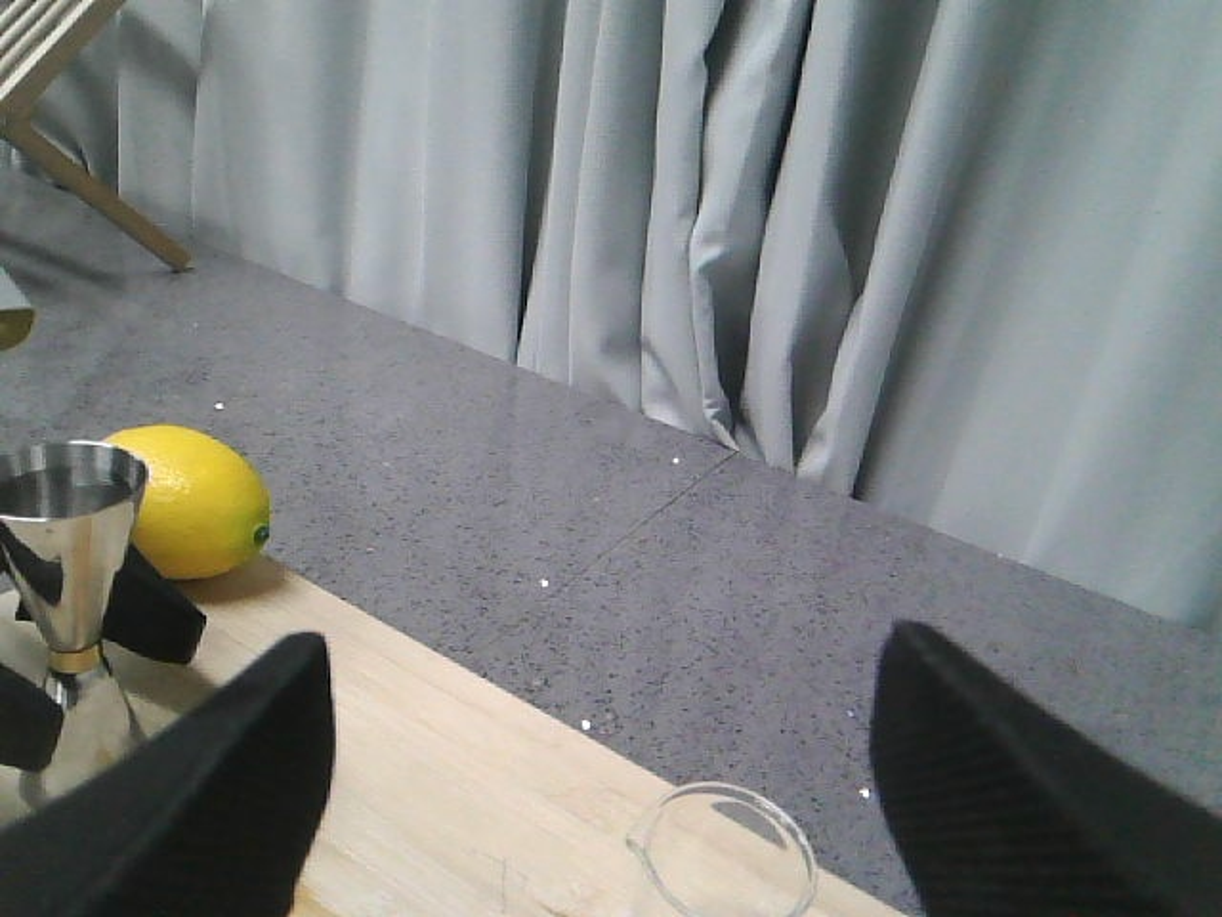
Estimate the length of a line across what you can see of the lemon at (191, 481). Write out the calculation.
Physical size ≈ 6.6 cm
Endpoints: (178, 426), (215, 574)
Size in pixels = √((215 - 178)² + (574 - 426)²) = 153 px
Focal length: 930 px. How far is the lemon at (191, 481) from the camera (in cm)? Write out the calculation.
Depth = focal length · physical size / size in pixels = 930 · 6.6 / 153 = 40.1 cm
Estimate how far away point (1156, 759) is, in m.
0.442
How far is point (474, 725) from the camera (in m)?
0.367
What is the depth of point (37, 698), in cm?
27.0
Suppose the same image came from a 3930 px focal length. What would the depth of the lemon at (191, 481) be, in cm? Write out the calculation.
Depth = focal length · physical size / size in pixels = 3930 · 6.6 / 153 = 169.5 cm
